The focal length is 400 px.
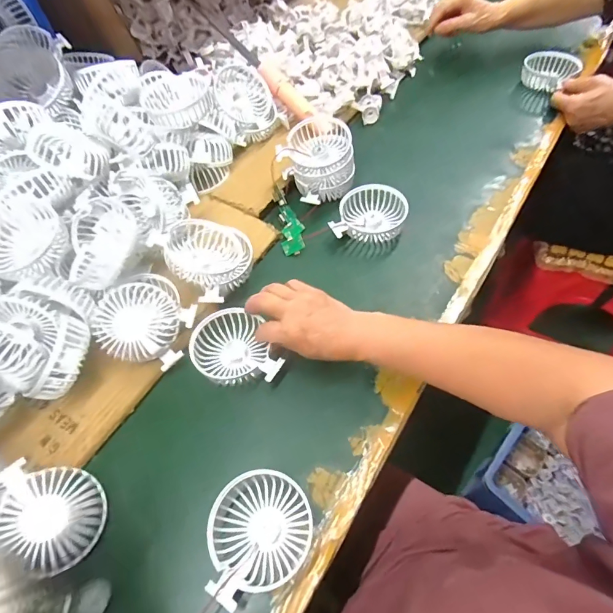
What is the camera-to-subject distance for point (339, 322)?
0.393m

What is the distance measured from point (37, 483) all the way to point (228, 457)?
0.179m

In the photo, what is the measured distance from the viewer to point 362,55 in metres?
0.681

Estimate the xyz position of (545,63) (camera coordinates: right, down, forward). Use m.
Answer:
(0.420, -0.426, 0.705)

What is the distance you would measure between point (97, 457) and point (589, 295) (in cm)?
96.7

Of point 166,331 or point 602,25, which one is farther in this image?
point 602,25

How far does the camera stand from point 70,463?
1.309ft

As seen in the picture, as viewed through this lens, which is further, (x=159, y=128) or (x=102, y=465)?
(x=159, y=128)

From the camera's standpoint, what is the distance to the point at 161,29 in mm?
754

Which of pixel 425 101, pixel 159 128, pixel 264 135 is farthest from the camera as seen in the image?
pixel 425 101

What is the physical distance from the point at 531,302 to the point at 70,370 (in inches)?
36.79

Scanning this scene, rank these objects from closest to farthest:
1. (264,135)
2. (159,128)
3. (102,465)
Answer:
(102,465) → (159,128) → (264,135)

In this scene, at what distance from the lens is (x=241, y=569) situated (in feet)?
1.110

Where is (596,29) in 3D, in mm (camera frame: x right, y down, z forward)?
(568, -544, 788)

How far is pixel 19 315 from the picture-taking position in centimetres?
41.7

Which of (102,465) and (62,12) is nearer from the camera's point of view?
(102,465)

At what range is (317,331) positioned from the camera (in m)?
0.387

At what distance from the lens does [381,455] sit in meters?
0.387

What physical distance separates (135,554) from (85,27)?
32.99 inches

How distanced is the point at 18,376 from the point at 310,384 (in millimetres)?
305

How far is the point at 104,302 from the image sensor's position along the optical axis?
0.423m

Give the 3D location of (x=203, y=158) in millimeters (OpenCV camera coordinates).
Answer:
(-145, -209, 566)

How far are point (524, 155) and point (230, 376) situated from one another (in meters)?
0.542
